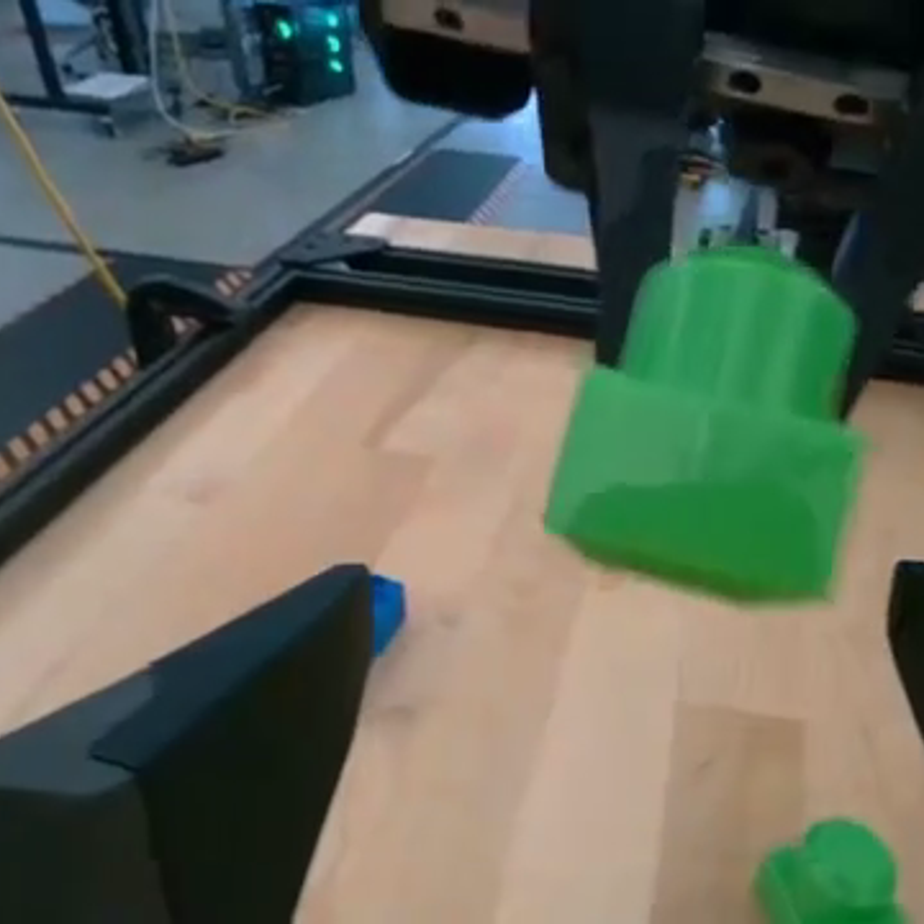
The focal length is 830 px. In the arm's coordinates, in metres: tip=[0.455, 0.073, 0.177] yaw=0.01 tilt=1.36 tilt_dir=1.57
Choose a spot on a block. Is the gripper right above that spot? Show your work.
Block: at (712, 458)
Where the gripper would land: (627, 614)
Offset right in the image ≈ 0.007 m
Offset up in the image ≈ -0.006 m (measured parallel to the ground, though from here the point appears above the landing spot)
Image right, in the arm's axes = (cos(yaw), sin(yaw)) = (cos(0.01), sin(0.01)) = (1.000, 0.010)
Image up, in the arm's axes = (-sin(yaw), cos(yaw)) = (-0.010, 1.000)
Move = offset right * image right + offset up * image up = 0.007 * (1.000, 0.010) + (-0.006) * (-0.010, 1.000) = (0.007, -0.006) m
New position = tip + move = (0.455, 0.073) + (0.007, -0.006) = (0.462, 0.067) m
Length of the move = sqrt(0.007^2 + (-0.006)^2) = 0.009 m
Lined up (within 0.02 m)? 0.009 < 0.02, so yes
